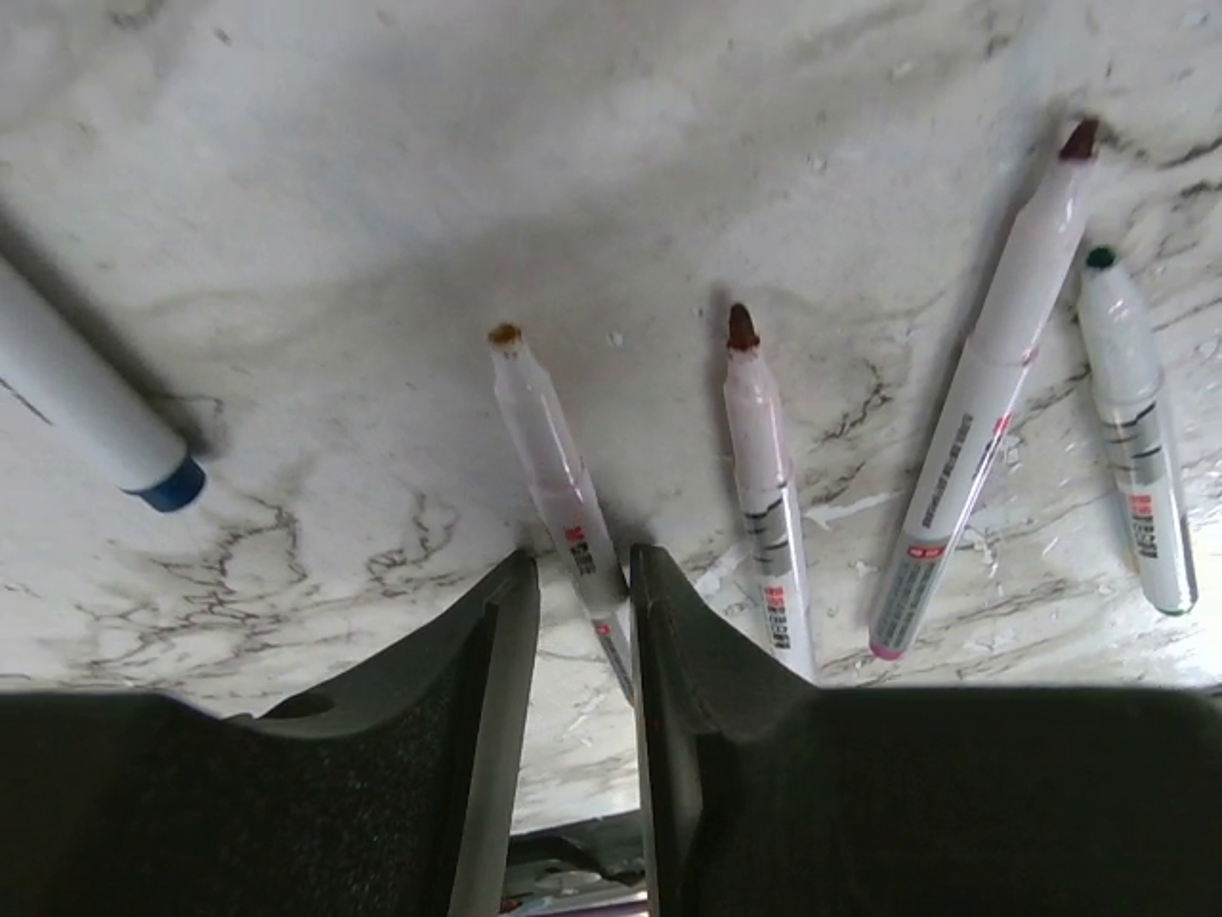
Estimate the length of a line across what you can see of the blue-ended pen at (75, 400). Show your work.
True size ≈ 1.0 cm
Endpoints: (51, 424), (111, 365)
Size in the image = √((111 - 51)² + (424 - 365)²) = 84 px
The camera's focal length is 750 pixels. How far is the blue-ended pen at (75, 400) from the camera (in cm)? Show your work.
Distance = focal length × true size / size in the image = 750 × 1.0 / 84 = 8.9 cm
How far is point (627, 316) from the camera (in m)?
0.10
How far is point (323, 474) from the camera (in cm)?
12.2
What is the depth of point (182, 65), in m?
0.07
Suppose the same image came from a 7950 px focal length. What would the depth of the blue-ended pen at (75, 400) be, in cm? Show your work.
Distance = focal length × true size / size in the image = 7950 × 1.0 / 84 = 94.6 cm
